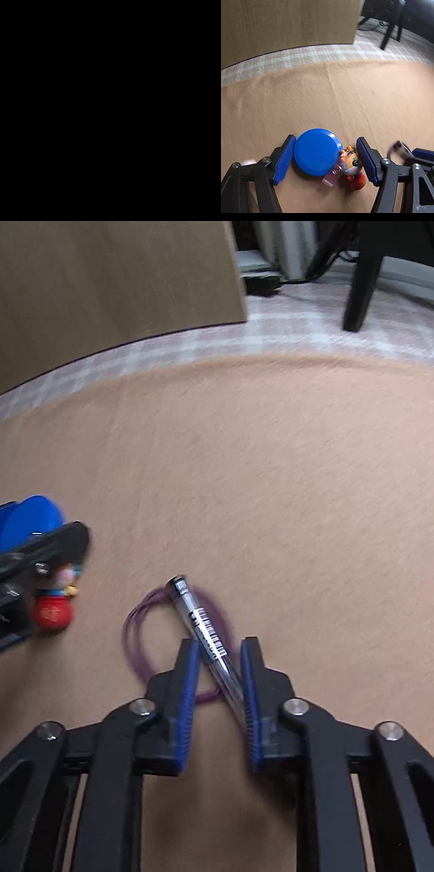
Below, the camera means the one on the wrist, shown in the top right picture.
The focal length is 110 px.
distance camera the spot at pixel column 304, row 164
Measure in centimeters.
Roughly 9.7 cm from the viewpoint.

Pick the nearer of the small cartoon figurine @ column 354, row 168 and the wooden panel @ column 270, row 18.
Closer: the small cartoon figurine

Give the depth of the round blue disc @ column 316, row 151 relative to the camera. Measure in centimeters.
10.2 cm.

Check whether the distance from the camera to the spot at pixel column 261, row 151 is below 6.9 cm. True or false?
False.

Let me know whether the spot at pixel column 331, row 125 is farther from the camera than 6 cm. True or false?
True.

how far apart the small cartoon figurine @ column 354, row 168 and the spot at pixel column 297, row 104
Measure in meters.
Just about 0.099 m.

